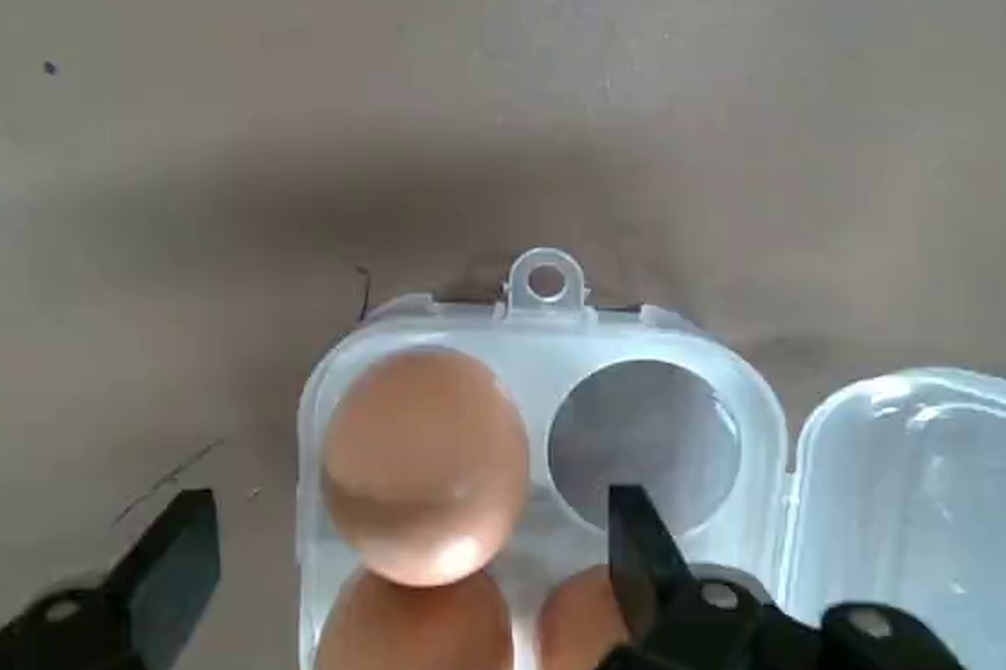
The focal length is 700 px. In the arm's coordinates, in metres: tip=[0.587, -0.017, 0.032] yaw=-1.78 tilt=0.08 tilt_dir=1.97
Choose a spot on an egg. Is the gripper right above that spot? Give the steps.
Egg: at (424, 444)
Going straight down, the gripper lands at: (418, 494)
Gap right in the image ≈ 0.004 m
Gap up in the image ≈ 0.022 m
Image right, in the arm's axes = (cos(yaw), sin(yaw)) = (cos(-1.78), sin(-1.78)) = (-0.208, -0.978)
Image up, in the arm's axes = (-sin(yaw), cos(yaw)) = (0.978, -0.208)
Move = gap right × image right + gap up × image up = 0.004 × (-0.208, -0.978) + 0.022 × (0.978, -0.208) = (0.021, -0.008) m
Goal = tip + move = (0.587, -0.017) + (0.021, -0.008) = (0.608, -0.025) m
Length of the move = √(0.021² + (-0.008)²) = 0.022 m
Lined up (within 0.02 m)? 0.022 ≥ 0.02, so no
